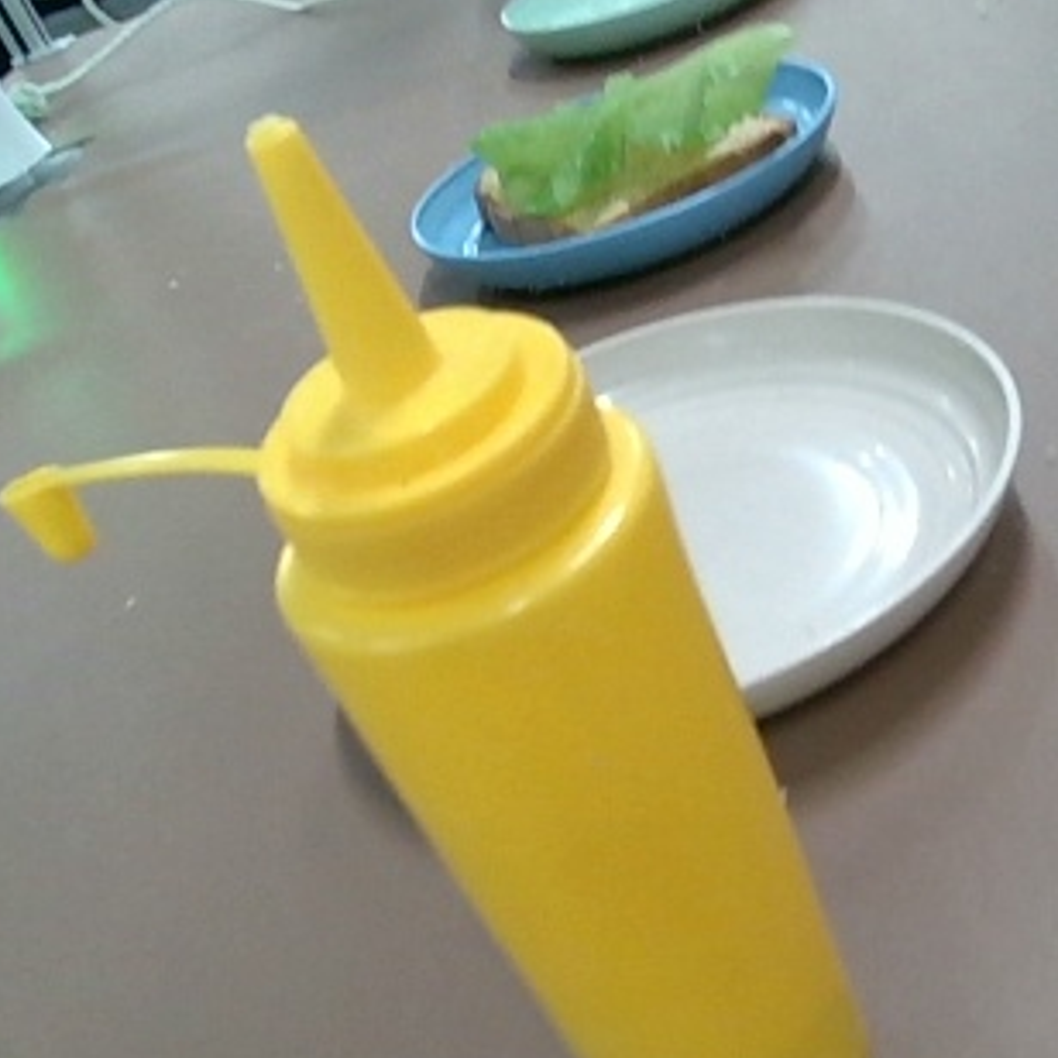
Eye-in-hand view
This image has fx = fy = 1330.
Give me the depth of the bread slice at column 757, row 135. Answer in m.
approximately 0.568m
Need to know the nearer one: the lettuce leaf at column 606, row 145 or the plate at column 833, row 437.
the plate
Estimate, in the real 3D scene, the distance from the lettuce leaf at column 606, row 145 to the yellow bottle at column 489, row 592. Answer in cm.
approximately 47.6cm
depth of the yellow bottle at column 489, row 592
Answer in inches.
approximately 5.4in
